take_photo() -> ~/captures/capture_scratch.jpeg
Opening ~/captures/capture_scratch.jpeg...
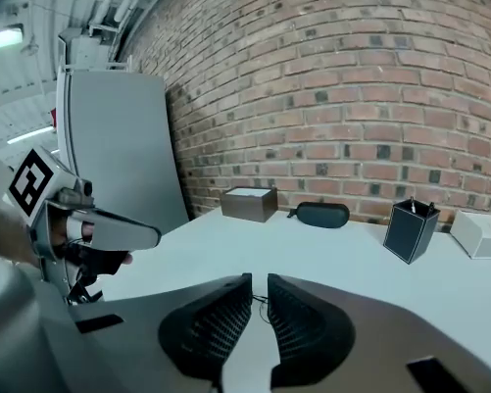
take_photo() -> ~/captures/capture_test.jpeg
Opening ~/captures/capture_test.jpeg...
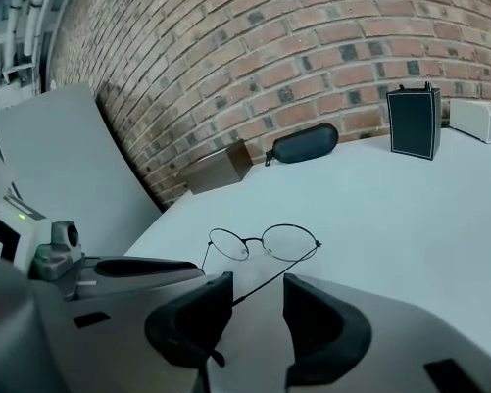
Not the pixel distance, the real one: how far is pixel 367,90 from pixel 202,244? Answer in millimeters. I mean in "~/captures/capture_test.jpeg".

About 527 mm.

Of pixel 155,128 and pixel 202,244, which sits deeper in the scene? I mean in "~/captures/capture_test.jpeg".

Farther: pixel 155,128

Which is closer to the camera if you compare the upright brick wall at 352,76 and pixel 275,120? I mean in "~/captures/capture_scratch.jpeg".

That would be the upright brick wall at 352,76.

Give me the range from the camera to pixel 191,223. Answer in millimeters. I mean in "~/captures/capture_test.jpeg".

Its depth is about 339 mm.

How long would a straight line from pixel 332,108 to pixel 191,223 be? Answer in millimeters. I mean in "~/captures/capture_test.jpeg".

Roughly 466 mm.

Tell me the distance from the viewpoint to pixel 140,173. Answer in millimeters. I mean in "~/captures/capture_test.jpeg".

Roughly 756 mm.

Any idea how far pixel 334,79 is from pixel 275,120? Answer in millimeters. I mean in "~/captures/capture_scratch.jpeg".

About 238 mm.

